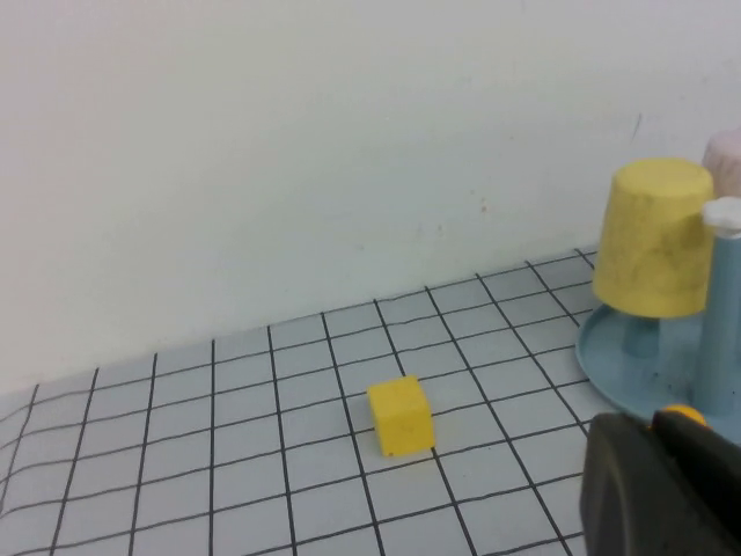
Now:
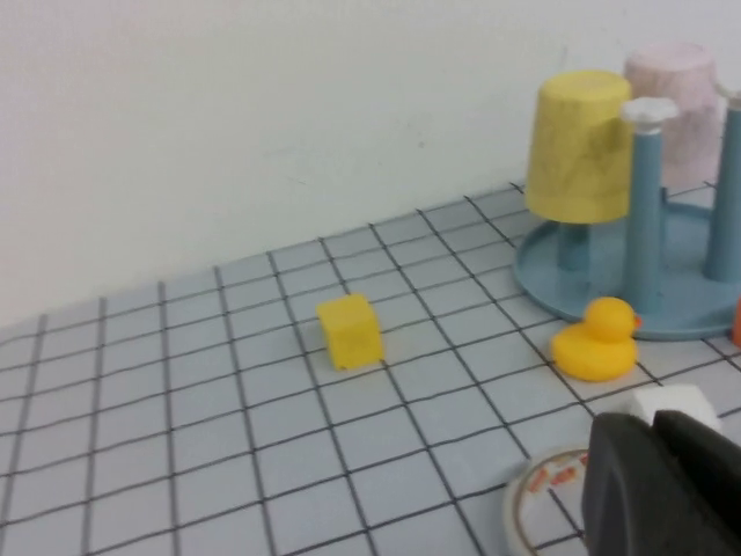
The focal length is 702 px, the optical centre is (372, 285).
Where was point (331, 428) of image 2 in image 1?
[376, 525]
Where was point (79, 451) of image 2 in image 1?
[122, 527]
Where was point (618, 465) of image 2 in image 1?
on the gripper
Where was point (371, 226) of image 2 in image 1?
[427, 289]
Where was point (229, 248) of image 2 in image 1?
[283, 307]
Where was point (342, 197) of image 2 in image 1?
[398, 260]
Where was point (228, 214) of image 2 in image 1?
[283, 275]
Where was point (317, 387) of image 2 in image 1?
[364, 474]
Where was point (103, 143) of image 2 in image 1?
[164, 204]
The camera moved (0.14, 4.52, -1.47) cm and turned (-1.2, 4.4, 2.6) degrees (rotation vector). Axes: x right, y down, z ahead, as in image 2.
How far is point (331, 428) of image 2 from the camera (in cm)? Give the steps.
In image 1: (376, 525)
Lens distortion: small
With the camera's turn undone = (376, 525) rotated by (1.2, -4.4, -2.6) degrees = (333, 510)
Disparity in y = 510 - 428 = 82 px
Pixels from centre = 510 - 285 = 225 px
Depth = (focal length * move down - pixels from centre * move ahead) / disparity = (702 * 4.52 - 225 * (-1.47)) / 82 = (3173.04 - (-330.75)) / 82 = 3503.79 / 82 = 42.7 cm
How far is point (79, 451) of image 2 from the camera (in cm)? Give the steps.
In image 1: (122, 527)
Lens distortion: small
With the camera's turn undone = (122, 527) rotated by (1.2, -4.4, -2.6) degrees = (73, 530)
Disparity in y = 530 - 451 = 79 px
Pixels from centre = 530 - 285 = 245 px
Depth = (focal length * move down - pixels from centre * move ahead) / disparity = (702 * 4.52 - 245 * (-1.47)) / 79 = (3173.04 - (-360.15)) / 79 = 3533.19 / 79 = 44.7 cm
